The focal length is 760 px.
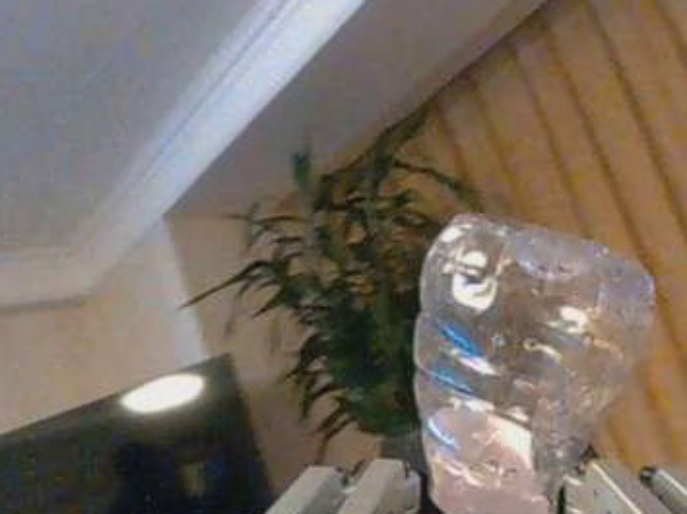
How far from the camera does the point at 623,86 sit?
231.6 cm

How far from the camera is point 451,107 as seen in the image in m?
2.875

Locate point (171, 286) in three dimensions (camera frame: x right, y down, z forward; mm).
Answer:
(-638, 113, 2975)

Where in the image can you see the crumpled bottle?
(523, 373)

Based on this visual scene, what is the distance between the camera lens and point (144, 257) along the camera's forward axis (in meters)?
3.115

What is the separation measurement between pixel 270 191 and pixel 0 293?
4.046 ft

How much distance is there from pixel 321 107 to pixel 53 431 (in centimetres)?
133.9

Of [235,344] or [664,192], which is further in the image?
[235,344]

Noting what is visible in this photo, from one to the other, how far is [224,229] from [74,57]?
0.983 m

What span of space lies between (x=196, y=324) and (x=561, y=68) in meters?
1.592

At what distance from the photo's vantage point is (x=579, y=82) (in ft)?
7.992

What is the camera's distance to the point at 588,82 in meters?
2.409

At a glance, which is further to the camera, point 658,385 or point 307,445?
point 307,445

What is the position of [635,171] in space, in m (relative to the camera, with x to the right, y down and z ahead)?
(0.918, -0.271, 2.304)

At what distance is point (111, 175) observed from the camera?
120.15 inches

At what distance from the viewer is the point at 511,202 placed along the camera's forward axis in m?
2.672

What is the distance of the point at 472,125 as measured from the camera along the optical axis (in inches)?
110.10
